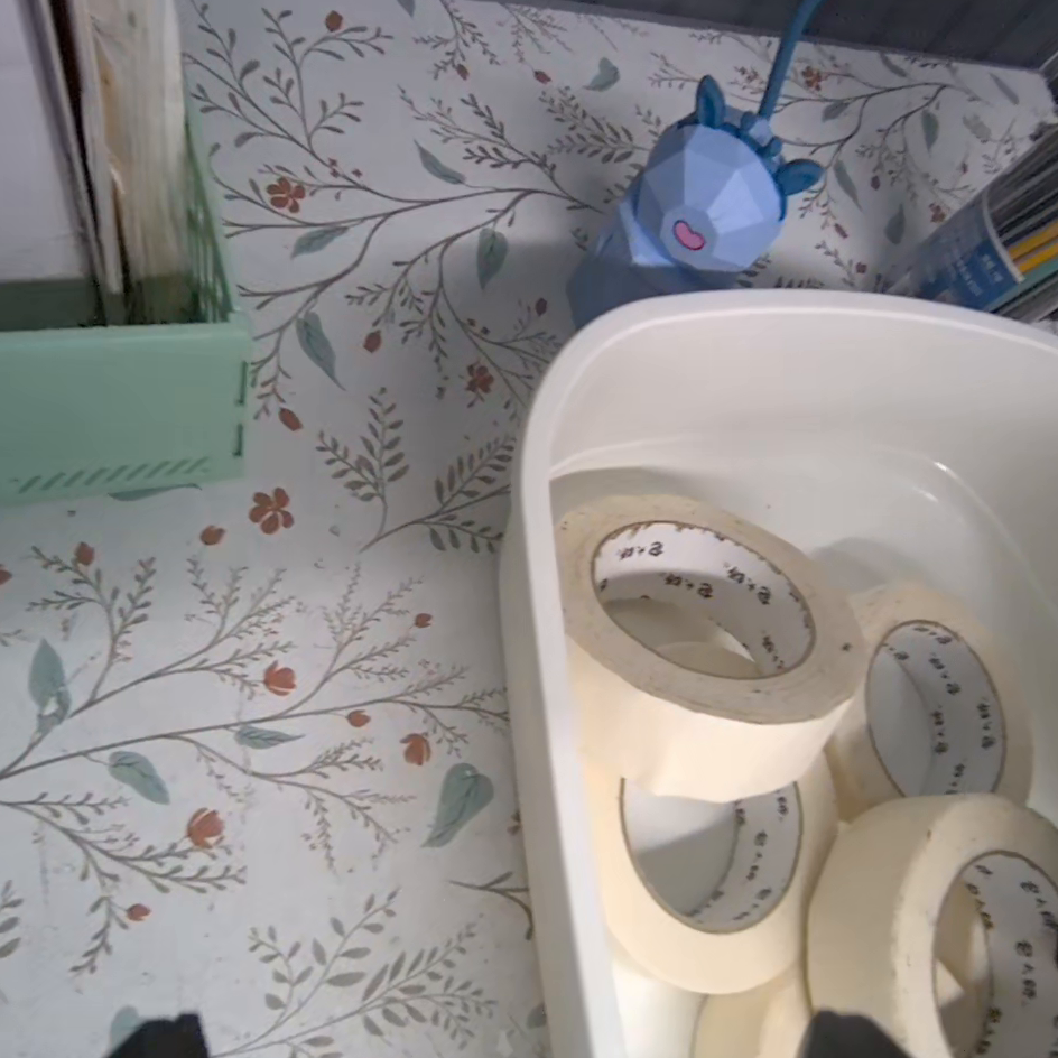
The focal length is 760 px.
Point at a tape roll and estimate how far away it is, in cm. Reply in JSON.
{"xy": [717, 738], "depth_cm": 23.8}
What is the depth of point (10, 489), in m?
0.244
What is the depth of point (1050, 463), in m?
0.395
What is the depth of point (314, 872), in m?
0.262
